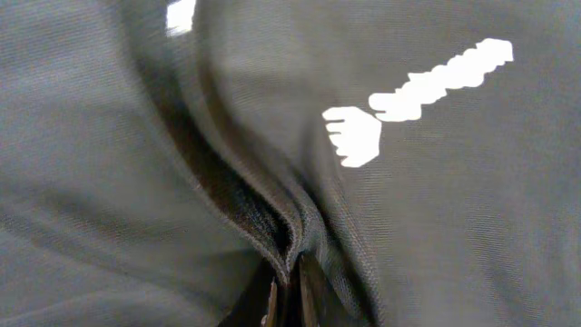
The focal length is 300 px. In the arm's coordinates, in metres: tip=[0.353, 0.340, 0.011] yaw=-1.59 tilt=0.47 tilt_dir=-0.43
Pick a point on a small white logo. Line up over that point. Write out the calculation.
Small white logo: at (356, 133)
Where the gripper would land: (280, 257)
Error right in the image: about 0.030 m
Error up in the image: about 0.046 m
Image right, in the arm's axes = (cos(yaw), sin(yaw)) = (cos(-1.59), sin(-1.59)) = (-0.019, -1.000)
Image up, in the arm's axes = (-sin(yaw), cos(yaw)) = (1.000, -0.019)
Move = error right * image right + error up * image up = 0.030 * (-0.019, -1.000) + 0.046 * (1.000, -0.019) = (0.045, -0.031) m
Target = tip + move = (0.353, 0.340) + (0.045, -0.031) = (0.398, 0.309) m
Distance to move = sqrt(0.045^2 + (-0.031)^2) = 0.055 m
Already lined up (within 0.02 m)? 0.055 >= 0.02, so no
